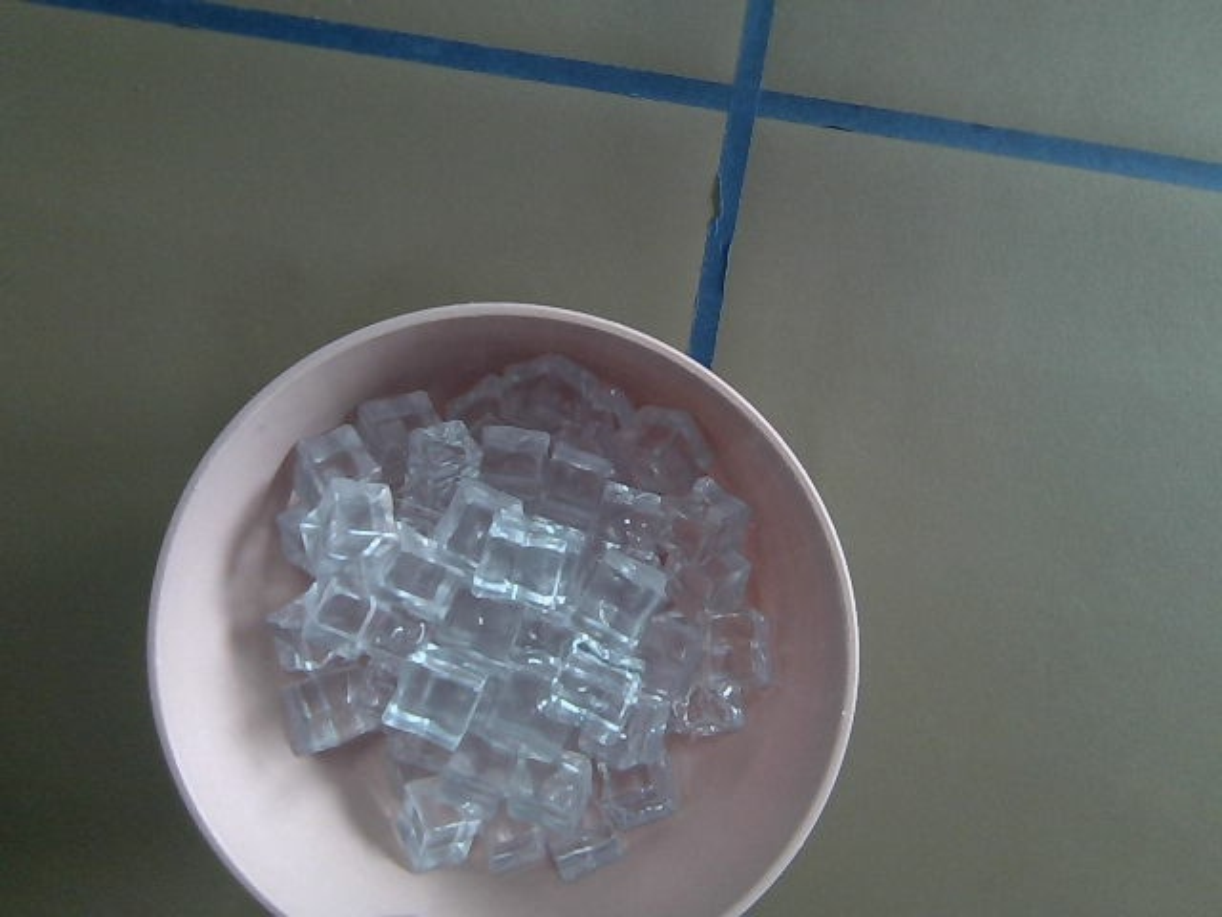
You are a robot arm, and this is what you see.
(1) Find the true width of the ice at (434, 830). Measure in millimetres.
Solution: roughly 28 mm
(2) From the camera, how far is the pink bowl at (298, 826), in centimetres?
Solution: roughly 28.6 cm
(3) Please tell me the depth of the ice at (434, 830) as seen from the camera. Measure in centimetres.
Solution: roughly 29.9 cm
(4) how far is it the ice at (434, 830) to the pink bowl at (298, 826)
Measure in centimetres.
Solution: roughly 4.4 cm
